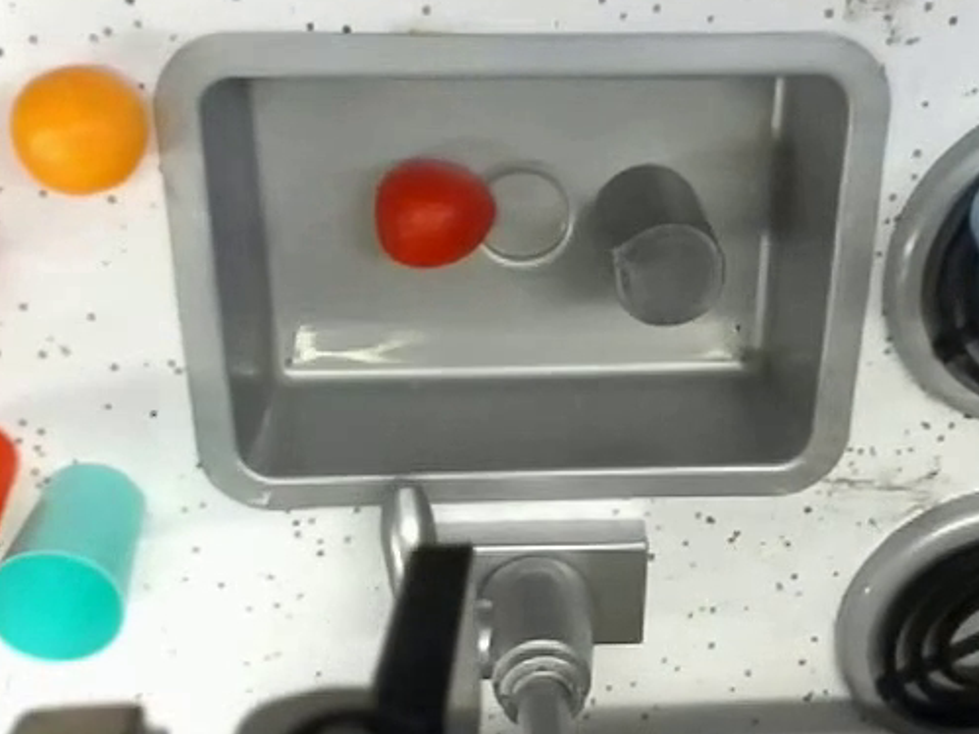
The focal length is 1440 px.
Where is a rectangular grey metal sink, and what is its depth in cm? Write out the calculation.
Position in the image: (530, 53)
Edge pixels: (175, 270), (870, 270)
Span in pixels = 870 - 175 = 695 px
Physical span ≈ 24.9 cm
Distance from the camera = focal length · physical span / span in pixels = 1440 · 24.9 / 695 = 51.6 cm
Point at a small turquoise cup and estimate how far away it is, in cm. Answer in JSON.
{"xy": [67, 564], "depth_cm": 48.9}
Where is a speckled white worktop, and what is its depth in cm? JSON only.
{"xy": [256, 581], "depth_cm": 56.9}
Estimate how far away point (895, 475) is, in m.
0.579
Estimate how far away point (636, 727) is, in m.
0.633
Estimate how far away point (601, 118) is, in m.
0.565
